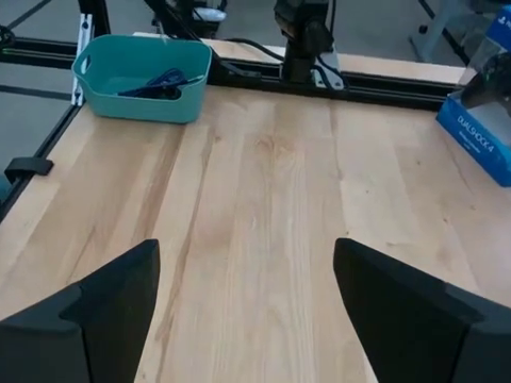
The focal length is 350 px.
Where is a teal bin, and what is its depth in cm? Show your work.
Pixel: (129, 59)
Opposite edges: (74, 72), (205, 84)
Size in pixels = √((205 - 74)² + (84 - 72)²) = 132 px
Actual size ≈ 19.9 cm
Distance = focal length · actual size / size in pixels = 350 · 19.9 / 132 = 52.8 cm
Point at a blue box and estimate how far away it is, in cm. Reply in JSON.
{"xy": [495, 113], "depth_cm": 47.9}
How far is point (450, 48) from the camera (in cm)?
249.0
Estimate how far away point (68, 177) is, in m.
0.455
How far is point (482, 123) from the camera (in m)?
0.494
